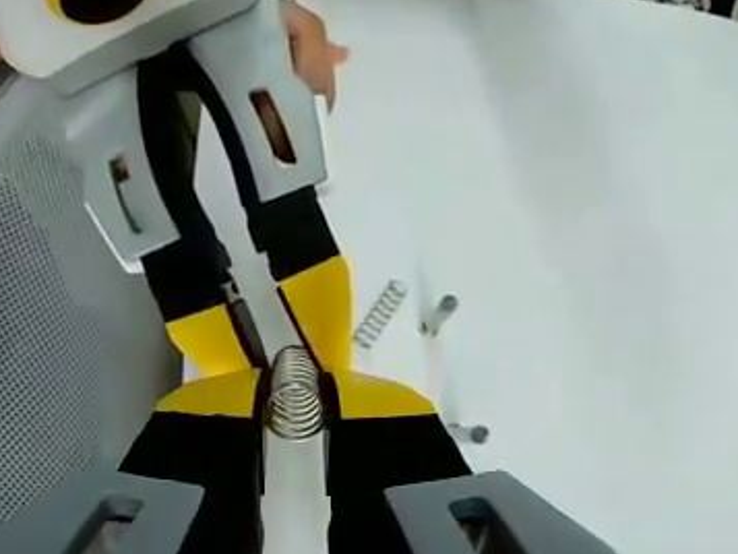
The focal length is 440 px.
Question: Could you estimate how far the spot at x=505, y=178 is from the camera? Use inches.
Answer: About 14.5 inches.

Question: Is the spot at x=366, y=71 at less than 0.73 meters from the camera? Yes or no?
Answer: Yes.

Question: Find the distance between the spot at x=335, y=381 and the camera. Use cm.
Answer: About 11.1 centimeters.

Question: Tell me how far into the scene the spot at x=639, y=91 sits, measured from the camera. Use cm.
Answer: About 43.3 centimeters.

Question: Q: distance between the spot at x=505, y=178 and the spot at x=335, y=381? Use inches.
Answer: About 12.1 inches.

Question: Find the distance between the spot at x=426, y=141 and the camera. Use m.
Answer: About 0.376 meters.

